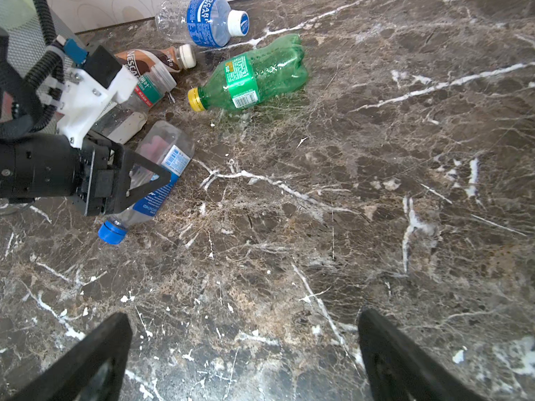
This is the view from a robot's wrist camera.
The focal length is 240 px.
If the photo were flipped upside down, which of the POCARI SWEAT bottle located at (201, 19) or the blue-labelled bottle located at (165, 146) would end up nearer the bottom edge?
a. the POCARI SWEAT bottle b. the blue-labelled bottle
a

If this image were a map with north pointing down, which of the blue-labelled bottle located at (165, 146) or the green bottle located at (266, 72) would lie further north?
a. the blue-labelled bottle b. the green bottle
a

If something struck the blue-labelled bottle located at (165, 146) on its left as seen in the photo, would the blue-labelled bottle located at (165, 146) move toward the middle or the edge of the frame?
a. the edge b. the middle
b

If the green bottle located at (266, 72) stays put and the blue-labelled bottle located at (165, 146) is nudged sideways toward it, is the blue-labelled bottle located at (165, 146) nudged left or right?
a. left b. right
b

